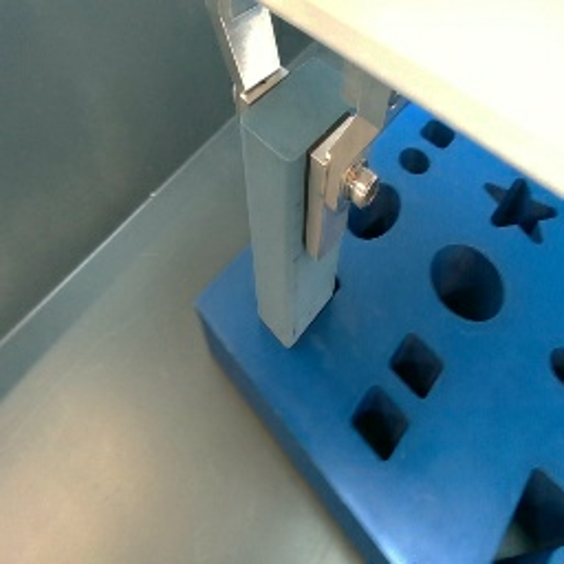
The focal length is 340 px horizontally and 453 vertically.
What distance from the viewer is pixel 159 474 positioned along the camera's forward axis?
0.210 metres

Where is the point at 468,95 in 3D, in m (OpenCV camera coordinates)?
(0.037, -0.027, 0.065)

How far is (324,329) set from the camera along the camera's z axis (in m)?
0.194

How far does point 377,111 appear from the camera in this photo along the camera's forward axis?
0.325 ft

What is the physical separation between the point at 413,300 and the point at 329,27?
147 millimetres

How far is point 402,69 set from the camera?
0.072 meters

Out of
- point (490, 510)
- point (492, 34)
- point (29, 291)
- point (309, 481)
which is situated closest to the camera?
point (492, 34)

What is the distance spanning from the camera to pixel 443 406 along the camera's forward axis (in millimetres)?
172

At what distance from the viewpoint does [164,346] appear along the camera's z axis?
24.8cm

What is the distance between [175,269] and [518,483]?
0.789ft

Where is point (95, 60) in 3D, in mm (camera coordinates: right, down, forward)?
(-135, -124, 255)

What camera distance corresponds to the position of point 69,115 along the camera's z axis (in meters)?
0.251

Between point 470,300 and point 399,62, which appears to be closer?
point 399,62

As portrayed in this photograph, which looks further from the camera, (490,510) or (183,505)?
(183,505)

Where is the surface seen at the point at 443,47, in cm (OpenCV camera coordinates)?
(3.3, -3.5, 6.7)

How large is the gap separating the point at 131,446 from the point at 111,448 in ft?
0.041

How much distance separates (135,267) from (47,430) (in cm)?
10.6

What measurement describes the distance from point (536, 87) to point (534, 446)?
15.3cm

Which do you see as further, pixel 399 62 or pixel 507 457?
pixel 507 457

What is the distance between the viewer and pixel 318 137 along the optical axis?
0.113 metres

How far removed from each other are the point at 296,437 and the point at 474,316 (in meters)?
0.145

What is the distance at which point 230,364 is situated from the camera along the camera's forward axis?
206mm

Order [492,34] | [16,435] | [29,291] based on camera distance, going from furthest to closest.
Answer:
[29,291]
[16,435]
[492,34]
